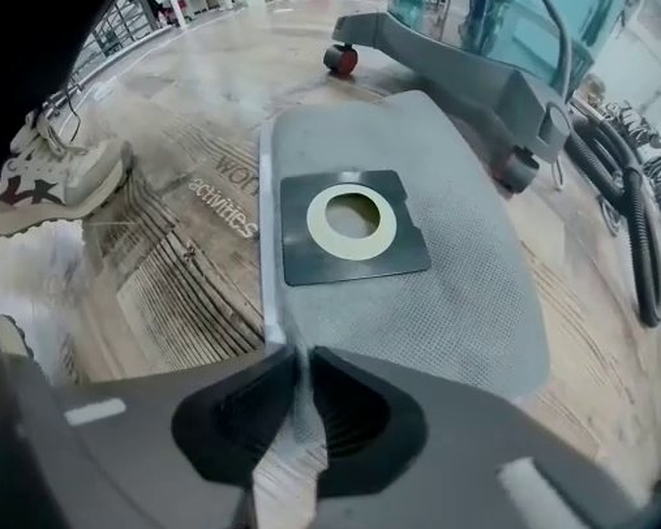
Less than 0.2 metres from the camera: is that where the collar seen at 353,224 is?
yes

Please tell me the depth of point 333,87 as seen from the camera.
Somewhere near 0.209 metres.

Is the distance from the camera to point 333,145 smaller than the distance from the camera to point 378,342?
no

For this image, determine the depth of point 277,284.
Around 0.135 metres.

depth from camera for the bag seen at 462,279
The depth is 0.141 metres.

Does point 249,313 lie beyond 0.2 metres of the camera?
no

